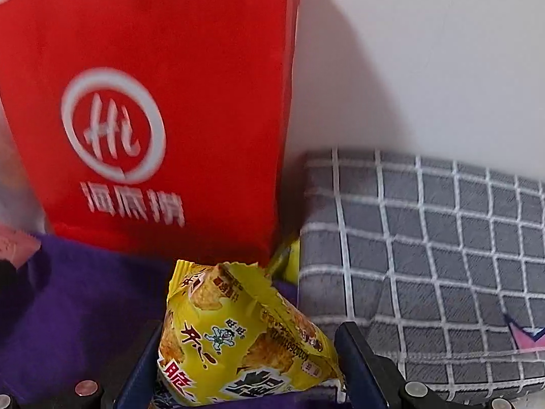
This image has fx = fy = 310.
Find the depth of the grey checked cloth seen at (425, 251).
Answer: The grey checked cloth seen at (425, 251) has a depth from the camera of 24.1 cm.
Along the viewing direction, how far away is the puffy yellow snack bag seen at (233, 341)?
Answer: The range from the camera to the puffy yellow snack bag seen at (233, 341) is 8.4 cm.
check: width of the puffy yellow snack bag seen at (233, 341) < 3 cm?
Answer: no
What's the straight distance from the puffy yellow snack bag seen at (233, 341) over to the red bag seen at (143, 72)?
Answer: The real-world distance between the puffy yellow snack bag seen at (233, 341) and the red bag seen at (143, 72) is approximately 15.5 cm.
